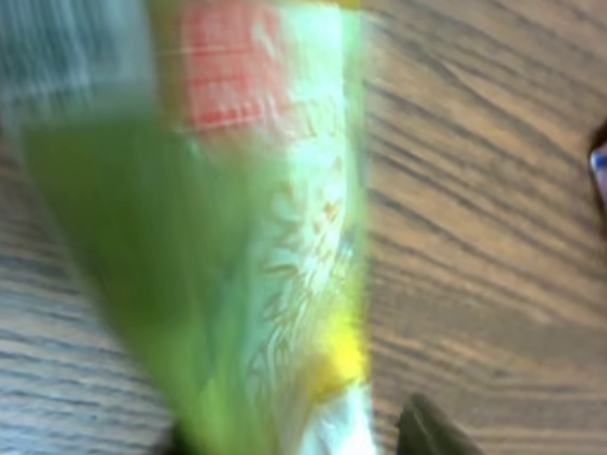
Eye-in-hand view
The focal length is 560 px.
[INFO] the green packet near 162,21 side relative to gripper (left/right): left
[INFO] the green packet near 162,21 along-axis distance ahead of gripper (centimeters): 2
